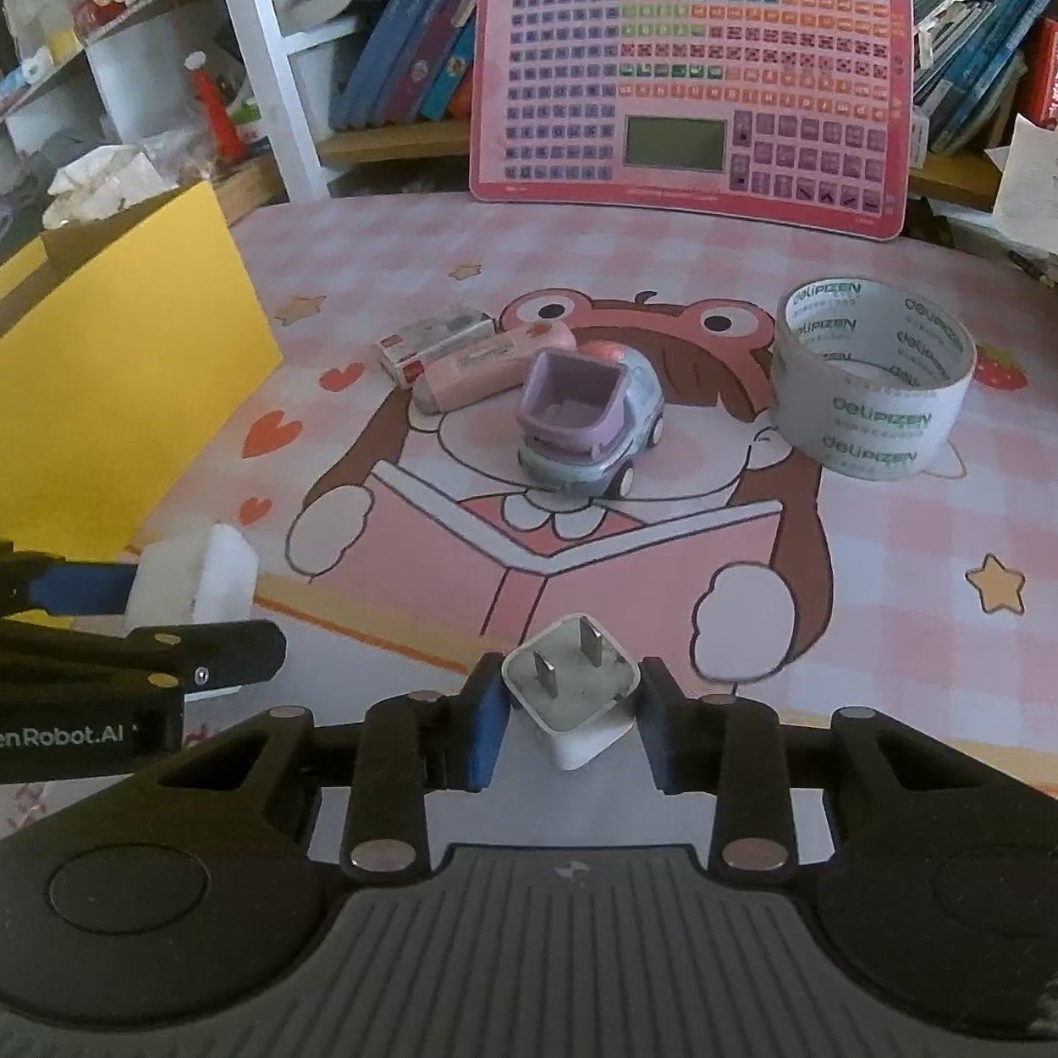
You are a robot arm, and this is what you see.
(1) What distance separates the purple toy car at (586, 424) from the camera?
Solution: That's 21.2 cm.
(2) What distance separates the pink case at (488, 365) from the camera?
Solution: That's 26.7 cm.
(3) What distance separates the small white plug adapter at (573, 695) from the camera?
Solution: That's 12.8 cm.
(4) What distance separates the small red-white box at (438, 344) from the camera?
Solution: That's 28.6 cm.
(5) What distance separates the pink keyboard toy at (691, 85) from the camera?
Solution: That's 34.3 cm.
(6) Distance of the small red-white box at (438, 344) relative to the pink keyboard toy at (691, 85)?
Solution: Estimated: 25.8 cm.
